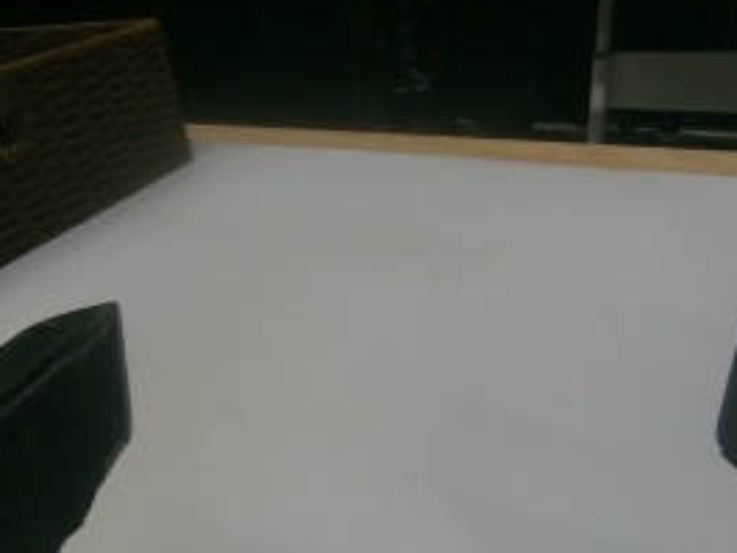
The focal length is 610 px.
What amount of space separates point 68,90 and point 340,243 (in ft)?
0.77

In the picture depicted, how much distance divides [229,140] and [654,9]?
146.6cm

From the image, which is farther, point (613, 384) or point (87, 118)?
point (87, 118)

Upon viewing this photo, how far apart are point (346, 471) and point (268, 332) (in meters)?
0.10

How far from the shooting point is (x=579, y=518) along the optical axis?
0.20 metres

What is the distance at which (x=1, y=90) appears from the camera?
0.39 metres

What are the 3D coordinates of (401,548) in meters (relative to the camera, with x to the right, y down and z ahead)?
(0.011, 0.091, 0.198)

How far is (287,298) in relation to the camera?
334 millimetres

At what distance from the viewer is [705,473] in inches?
8.21

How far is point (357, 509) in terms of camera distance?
214mm

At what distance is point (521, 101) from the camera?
1.85 m

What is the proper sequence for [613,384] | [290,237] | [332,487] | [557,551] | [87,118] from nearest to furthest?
[557,551] < [332,487] < [613,384] < [290,237] < [87,118]

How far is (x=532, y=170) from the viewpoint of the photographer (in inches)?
17.40

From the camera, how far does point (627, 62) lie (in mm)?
1617

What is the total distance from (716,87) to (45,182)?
1653 mm

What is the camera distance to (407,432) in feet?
0.80

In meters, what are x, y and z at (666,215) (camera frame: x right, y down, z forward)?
(0.178, -0.036, 0.364)

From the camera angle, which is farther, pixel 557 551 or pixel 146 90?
pixel 146 90

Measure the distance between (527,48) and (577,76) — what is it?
167 mm

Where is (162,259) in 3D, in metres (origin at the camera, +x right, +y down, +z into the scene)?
(-0.134, -0.011, 0.392)

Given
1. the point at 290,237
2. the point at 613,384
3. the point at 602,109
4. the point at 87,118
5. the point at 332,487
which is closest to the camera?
the point at 332,487

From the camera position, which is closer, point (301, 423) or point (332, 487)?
point (332, 487)

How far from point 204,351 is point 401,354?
100 mm
